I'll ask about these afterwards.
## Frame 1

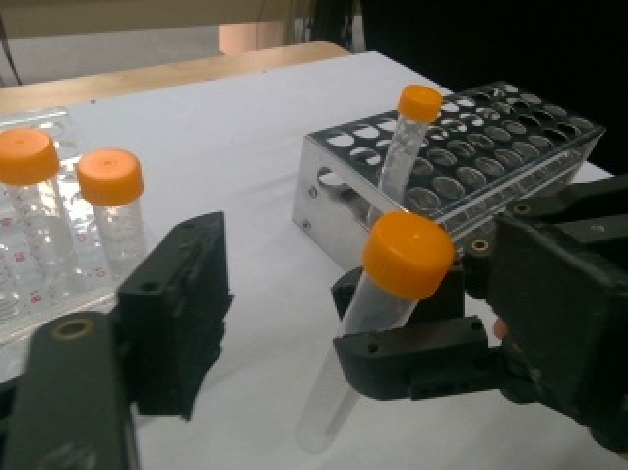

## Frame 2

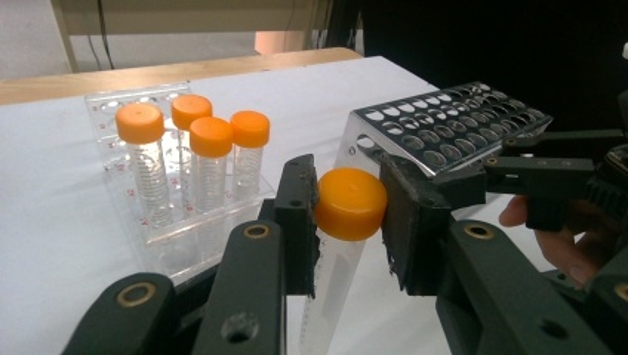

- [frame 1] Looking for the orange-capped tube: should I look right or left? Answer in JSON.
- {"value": "left"}
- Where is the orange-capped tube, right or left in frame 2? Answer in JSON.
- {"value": "left"}
